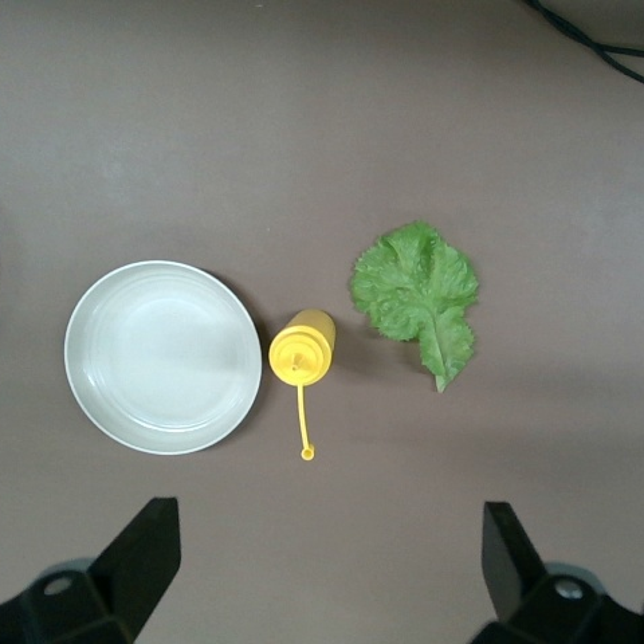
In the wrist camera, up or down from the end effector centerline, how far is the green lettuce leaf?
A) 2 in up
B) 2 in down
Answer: A
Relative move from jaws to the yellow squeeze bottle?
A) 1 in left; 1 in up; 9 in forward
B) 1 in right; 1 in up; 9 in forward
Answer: A
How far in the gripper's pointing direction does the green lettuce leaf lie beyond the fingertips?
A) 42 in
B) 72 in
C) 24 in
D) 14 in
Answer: D
